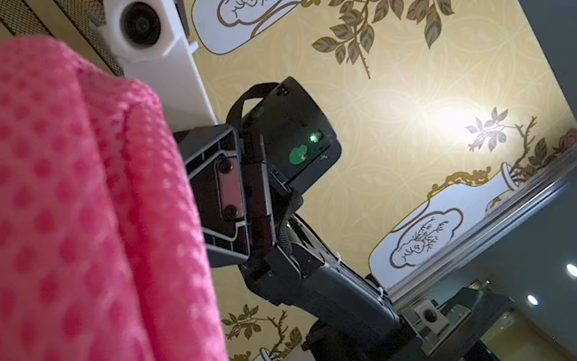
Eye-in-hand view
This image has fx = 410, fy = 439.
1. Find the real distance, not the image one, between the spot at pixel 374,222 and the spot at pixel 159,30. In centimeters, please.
69.7 centimeters
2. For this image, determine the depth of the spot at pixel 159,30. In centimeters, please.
20.9 centimeters
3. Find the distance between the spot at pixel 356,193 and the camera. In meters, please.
0.826 meters
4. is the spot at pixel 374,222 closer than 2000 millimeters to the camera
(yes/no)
Yes
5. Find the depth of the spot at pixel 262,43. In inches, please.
28.2 inches
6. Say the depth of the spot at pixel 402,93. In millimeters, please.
798 millimeters
